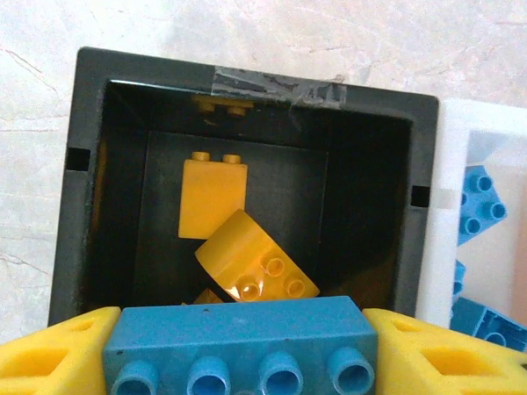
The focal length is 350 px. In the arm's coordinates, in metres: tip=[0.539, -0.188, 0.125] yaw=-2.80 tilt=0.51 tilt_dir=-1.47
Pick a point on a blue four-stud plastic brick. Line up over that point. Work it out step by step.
Blue four-stud plastic brick: pixel (244, 329)
Where the gripper would land: (243, 329)
Offset right in the image ≈ -0.002 m
Offset up in the image ≈ 0.006 m
Image right, in the arm's axes = (cos(yaw), sin(yaw)) = (cos(-2.80), sin(-2.80)) = (-0.942, -0.335)
Image up, in the arm's axes = (-sin(yaw), cos(yaw)) = (0.335, -0.942)
Move = offset right × image right + offset up × image up = -0.002 × (-0.942, -0.335) + 0.006 × (0.335, -0.942) = (0.004, -0.005) m
New position = tip + move = (0.539, -0.188) + (0.004, -0.005) = (0.543, -0.193) m
Distance to move = √(0.004² + (-0.005)²) = 0.006 m
Already lined up (within 0.02 m)? 0.006 < 0.02, so yes
